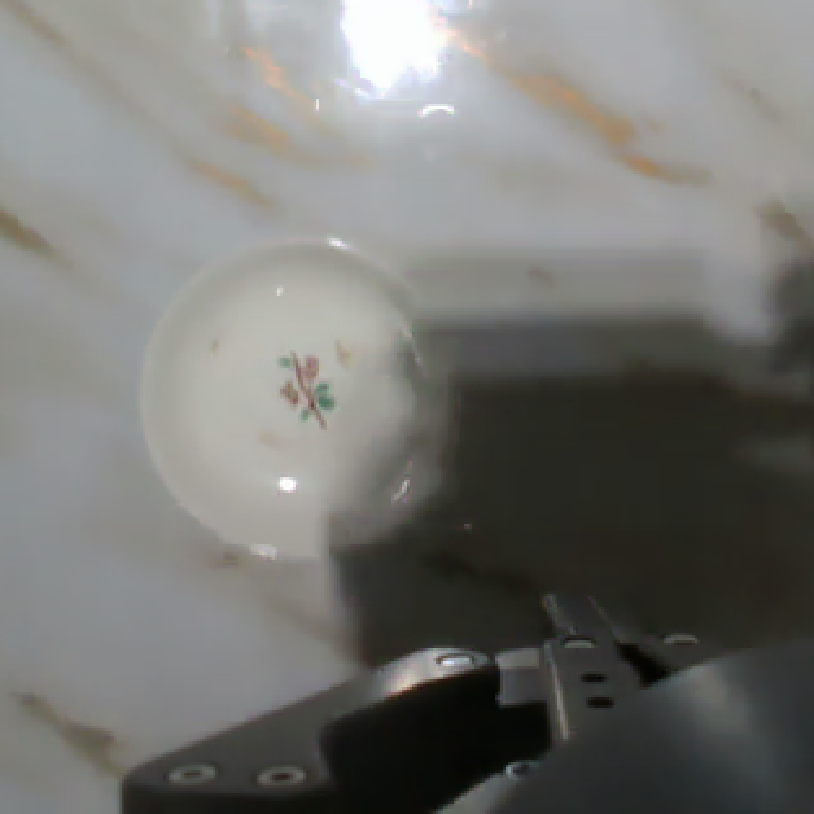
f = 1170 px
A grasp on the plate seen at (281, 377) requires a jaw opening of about 3.7 in.
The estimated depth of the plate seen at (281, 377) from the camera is 15.2 in.
